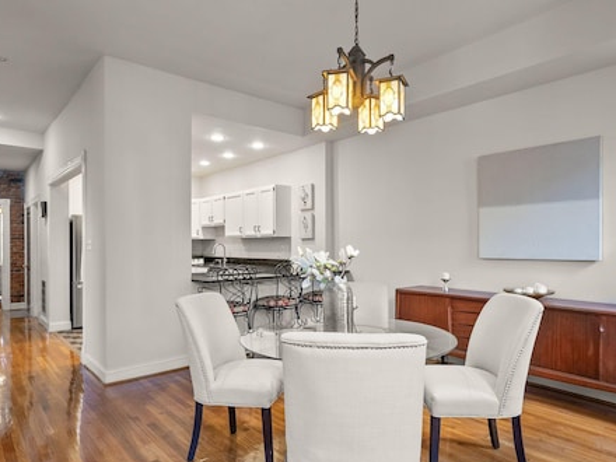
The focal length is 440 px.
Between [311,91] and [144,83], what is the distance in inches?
68.2

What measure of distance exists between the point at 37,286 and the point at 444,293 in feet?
21.4

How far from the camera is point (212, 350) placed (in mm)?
2665

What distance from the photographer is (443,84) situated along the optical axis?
3.97 metres

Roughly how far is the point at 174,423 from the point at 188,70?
3162 mm

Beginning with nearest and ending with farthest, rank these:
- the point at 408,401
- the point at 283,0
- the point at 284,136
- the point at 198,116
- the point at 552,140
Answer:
the point at 408,401, the point at 283,0, the point at 552,140, the point at 198,116, the point at 284,136

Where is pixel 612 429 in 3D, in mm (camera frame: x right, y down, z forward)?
(2052, 1337, 2935)

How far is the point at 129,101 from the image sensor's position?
159 inches

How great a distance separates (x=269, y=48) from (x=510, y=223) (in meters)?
2.64

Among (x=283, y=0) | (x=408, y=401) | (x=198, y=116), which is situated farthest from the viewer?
(x=198, y=116)

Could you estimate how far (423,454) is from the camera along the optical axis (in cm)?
255

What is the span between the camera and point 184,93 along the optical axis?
4.42m

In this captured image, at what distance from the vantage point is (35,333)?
6.00m

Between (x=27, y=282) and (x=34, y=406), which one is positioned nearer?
(x=34, y=406)

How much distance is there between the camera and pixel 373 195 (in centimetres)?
528

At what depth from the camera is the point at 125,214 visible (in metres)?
3.97

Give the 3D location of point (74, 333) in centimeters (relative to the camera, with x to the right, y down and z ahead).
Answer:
(-322, 142, 598)

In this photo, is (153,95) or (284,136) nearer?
(153,95)

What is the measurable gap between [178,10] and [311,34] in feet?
3.40

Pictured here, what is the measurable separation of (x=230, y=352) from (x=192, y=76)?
291cm

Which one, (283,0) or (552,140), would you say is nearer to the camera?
(283,0)

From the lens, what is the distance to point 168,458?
251 cm

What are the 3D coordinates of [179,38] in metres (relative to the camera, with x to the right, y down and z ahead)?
(-1.05, -1.58, 3.63)
